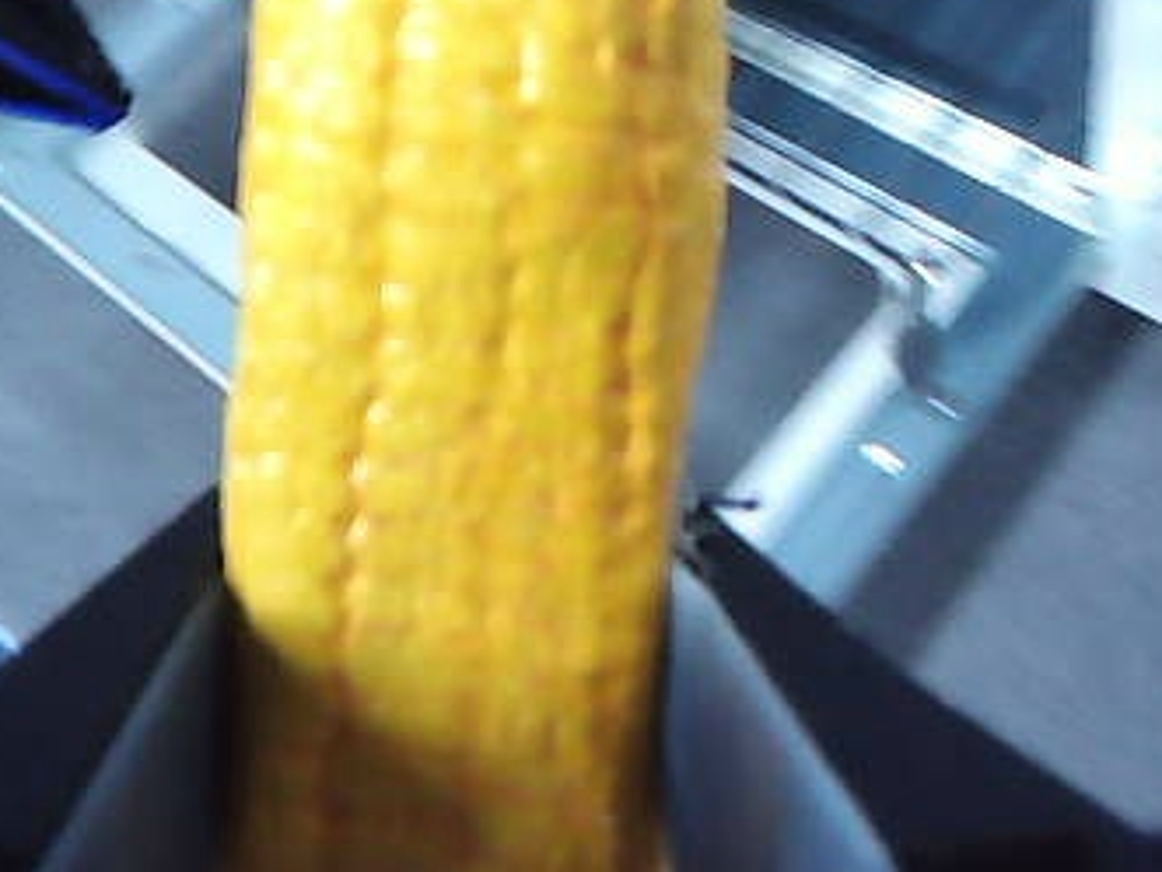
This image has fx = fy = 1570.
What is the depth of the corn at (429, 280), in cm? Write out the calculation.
Actual span ≈ 3.1 cm
Endpoints: (246, 267), (707, 301)
Span in pixels = √((707 − 246)² + (301 − 267)²) = 462 px
Distance = focal length × actual span ÷ span in pixels = 1570 × 3.1 ÷ 462 = 10.5 cm
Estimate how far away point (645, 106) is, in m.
0.101
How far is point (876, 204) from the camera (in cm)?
43.5
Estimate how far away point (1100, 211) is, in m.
0.375
